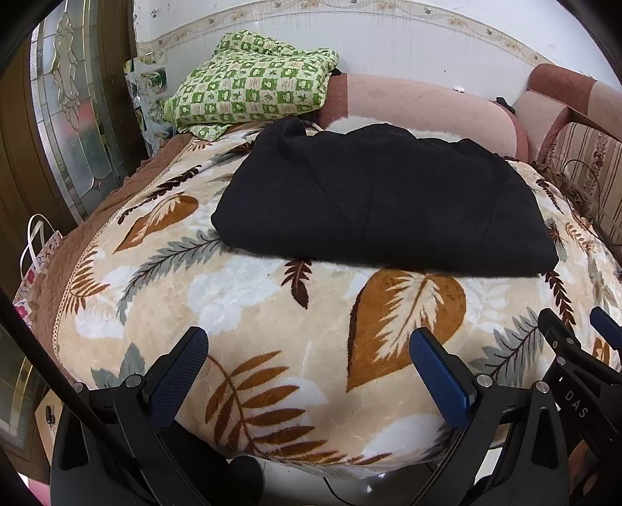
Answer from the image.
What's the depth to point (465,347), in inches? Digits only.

7.1

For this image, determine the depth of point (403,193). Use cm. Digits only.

21.9

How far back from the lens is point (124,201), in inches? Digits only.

16.3

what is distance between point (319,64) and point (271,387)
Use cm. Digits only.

76.2

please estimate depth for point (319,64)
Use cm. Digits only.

52.7

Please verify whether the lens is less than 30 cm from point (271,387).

Yes.

